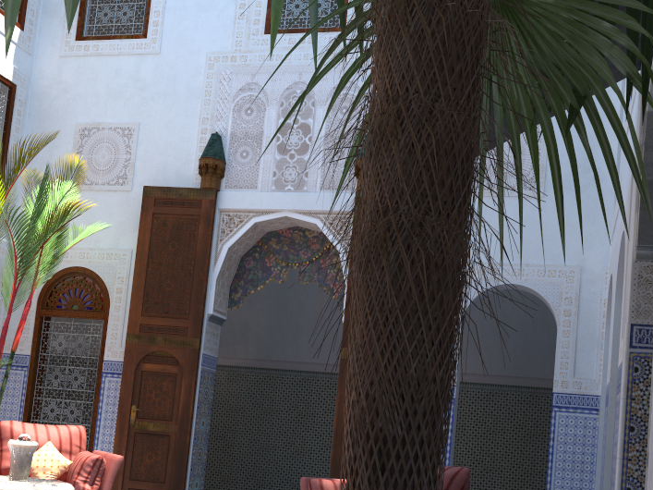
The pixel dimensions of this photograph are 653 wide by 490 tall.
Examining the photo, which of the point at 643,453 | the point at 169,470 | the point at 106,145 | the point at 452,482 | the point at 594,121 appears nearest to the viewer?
the point at 594,121

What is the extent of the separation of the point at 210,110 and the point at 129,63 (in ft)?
2.75

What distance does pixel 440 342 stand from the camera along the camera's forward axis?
1.00 m

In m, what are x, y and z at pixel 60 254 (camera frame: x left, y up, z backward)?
(1.83, -0.08, -5.74)

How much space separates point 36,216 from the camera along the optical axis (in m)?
5.37

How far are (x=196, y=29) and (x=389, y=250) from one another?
19.8 ft

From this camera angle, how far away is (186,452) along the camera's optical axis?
5777 mm

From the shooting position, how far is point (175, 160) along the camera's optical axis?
6483 mm

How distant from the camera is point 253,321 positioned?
8.44m

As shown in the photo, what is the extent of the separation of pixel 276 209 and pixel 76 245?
1677mm

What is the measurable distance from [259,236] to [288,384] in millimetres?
2318

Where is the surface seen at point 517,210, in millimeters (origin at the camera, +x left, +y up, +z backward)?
(-1320, 237, -5628)

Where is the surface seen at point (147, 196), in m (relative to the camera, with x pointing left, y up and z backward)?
(1.35, 0.35, -6.32)

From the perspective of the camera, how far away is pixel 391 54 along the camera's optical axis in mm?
1080

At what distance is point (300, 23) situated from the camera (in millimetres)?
9143

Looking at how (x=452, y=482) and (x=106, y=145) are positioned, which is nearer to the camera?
(x=452, y=482)

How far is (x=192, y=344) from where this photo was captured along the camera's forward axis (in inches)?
235

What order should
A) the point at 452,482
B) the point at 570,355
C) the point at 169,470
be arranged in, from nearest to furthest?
the point at 452,482 < the point at 570,355 < the point at 169,470

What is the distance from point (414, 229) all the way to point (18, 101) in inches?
256

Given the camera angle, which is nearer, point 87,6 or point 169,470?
point 169,470

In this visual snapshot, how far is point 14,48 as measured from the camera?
22.5 feet

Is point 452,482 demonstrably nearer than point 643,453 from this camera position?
No

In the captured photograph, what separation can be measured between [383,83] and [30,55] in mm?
6596
